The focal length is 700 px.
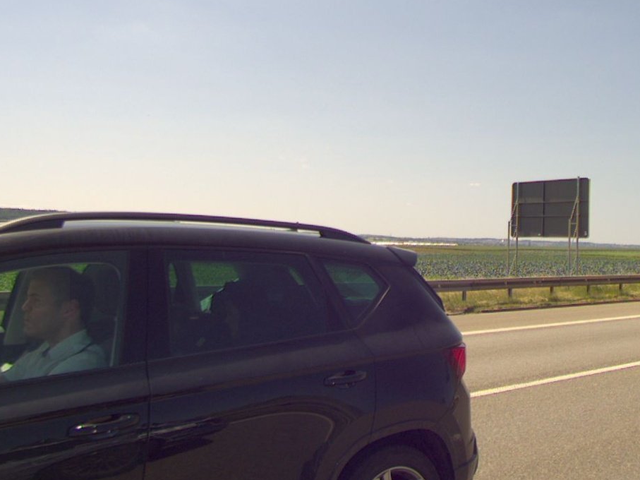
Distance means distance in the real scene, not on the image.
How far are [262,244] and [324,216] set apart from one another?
1.73ft

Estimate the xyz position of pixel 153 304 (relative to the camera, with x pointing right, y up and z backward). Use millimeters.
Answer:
(-567, -214, -2454)

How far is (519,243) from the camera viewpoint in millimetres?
25753

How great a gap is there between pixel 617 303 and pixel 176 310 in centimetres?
1954

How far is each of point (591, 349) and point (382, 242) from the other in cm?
835

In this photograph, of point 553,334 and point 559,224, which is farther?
point 559,224

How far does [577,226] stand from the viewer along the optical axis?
78.1 ft

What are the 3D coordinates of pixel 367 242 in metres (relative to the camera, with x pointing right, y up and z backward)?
(0.22, -0.01, -3.10)

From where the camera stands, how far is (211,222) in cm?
329

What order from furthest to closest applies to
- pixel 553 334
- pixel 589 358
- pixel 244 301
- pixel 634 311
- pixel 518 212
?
pixel 518 212, pixel 634 311, pixel 553 334, pixel 589 358, pixel 244 301

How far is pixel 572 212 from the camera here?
23926 millimetres

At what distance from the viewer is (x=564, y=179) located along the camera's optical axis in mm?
24269

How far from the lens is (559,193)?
80.4 ft

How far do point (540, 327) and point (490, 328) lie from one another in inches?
44.5

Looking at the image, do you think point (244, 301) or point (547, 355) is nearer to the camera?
point (244, 301)

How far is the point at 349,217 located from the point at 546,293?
18637mm

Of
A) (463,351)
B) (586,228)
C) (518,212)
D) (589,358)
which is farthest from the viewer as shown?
(518,212)

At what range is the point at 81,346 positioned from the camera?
12.3ft

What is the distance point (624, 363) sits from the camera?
29.6 feet

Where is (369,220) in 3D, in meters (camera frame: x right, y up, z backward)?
(0.24, 0.09, -3.28)

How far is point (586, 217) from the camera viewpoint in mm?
23532

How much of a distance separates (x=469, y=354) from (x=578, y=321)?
5767mm

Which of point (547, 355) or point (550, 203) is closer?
point (547, 355)
